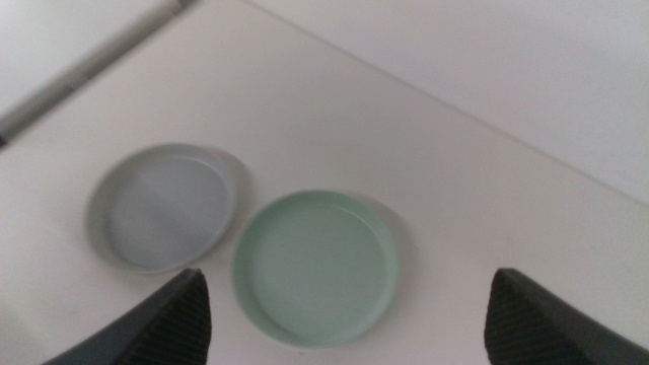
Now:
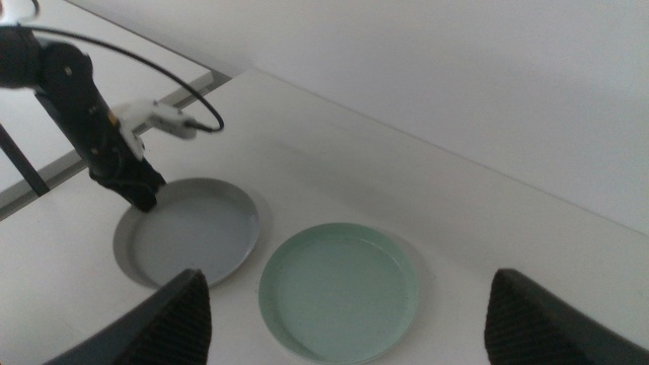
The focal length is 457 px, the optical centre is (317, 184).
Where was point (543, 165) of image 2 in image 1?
[541, 125]
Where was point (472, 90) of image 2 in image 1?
[468, 40]
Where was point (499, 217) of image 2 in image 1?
[489, 182]
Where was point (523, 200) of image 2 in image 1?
[517, 161]
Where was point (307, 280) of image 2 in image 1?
[284, 253]
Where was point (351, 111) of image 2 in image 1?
[336, 52]
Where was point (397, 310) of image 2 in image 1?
[375, 287]
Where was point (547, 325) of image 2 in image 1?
on the gripper
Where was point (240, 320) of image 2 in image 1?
[214, 298]
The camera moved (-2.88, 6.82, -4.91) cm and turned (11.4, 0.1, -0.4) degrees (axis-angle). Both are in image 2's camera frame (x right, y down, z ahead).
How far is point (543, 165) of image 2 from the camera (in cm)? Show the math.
Match in image 1: (541, 125)
Lens distortion: small
With the camera's turn undone = (541, 125) rotated by (-11.4, -0.1, 0.4) degrees = (539, 218)
Disparity in y = 218 − 165 = 53 px
Pixels from centre = 218 − 184 = 34 px
Depth = (focal length × move down − pixels from centre × move ahead) / disparity = (457 × 6.82 − 34 × (-4.91)) / 53 = (3116.74 − (-166.94)) / 53 = 3283.68 / 53 = 62.0 cm
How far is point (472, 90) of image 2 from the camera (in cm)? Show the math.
Match in image 1: (468, 40)
Lens distortion: small
With the camera's turn undone = (468, 40) rotated by (-11.4, -0.1, 0.4) degrees = (462, 136)
Disparity in y = 136 − 90 = 46 px
Pixels from centre = 136 − 184 = -48 px
Depth = (focal length × move down − pixels from centre × move ahead) / disparity = (457 × 6.82 − (-48) × (-4.91)) / 46 = (3116.74 − 235.68) / 46 = 2881.06 / 46 = 62.6 cm
